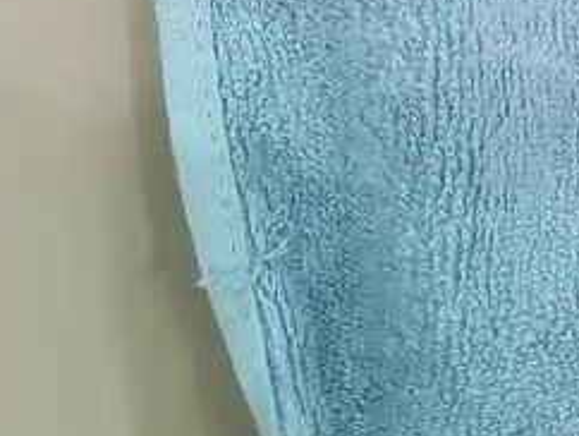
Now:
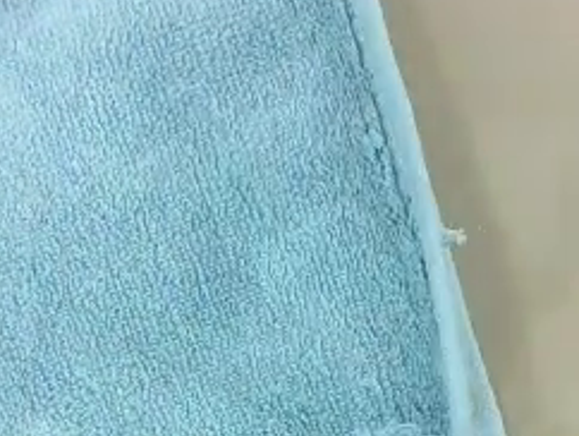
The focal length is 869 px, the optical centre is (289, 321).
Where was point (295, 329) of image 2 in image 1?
out of view
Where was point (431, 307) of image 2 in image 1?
out of view
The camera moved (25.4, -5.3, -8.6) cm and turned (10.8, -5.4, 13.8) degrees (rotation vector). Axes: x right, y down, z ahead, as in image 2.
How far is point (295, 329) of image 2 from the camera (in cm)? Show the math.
Same point in image 1: out of view, so can't triangulate
Estimated depth ≈ 19.9 cm
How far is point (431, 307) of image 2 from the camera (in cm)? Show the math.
Same point in image 1: out of view, so can't triangulate
Estimated depth ≈ 19.7 cm
